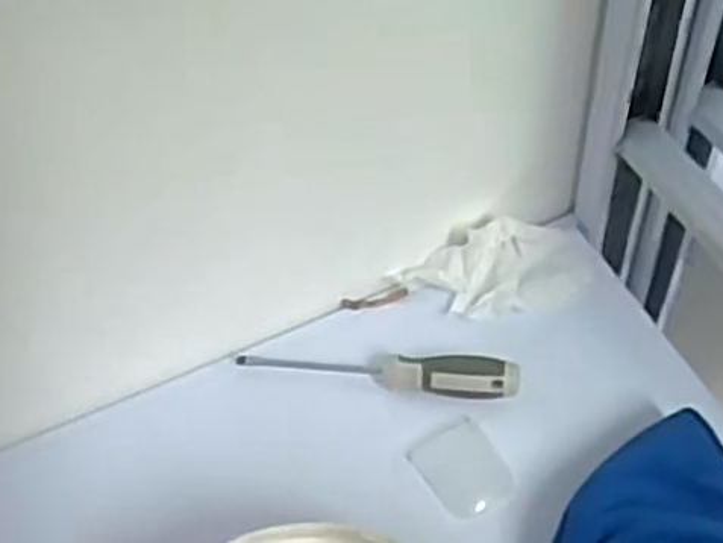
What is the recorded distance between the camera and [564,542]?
55.3 centimetres

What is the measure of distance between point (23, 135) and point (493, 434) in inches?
13.82

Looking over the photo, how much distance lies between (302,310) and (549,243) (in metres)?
0.187

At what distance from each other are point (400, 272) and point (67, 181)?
0.237m

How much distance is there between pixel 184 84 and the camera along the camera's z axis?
65.4cm

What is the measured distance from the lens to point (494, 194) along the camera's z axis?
2.324 feet

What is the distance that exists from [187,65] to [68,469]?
27.3 cm

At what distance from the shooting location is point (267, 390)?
0.669 meters

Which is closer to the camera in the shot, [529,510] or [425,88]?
[529,510]

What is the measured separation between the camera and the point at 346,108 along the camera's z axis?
0.678m

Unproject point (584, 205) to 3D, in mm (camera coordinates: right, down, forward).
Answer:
(167, -49, 739)

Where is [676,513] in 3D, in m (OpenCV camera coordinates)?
(0.176, 0.135, 0.551)

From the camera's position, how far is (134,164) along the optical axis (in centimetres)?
66.1

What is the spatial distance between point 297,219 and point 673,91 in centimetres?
26.8

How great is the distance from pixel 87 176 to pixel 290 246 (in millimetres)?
146

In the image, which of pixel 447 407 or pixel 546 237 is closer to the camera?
pixel 447 407

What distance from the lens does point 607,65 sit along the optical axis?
0.632 metres

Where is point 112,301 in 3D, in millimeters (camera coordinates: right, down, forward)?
(-170, 20, 680)

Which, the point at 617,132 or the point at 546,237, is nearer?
the point at 617,132

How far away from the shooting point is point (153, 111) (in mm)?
654

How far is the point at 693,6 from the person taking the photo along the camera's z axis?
0.599 metres
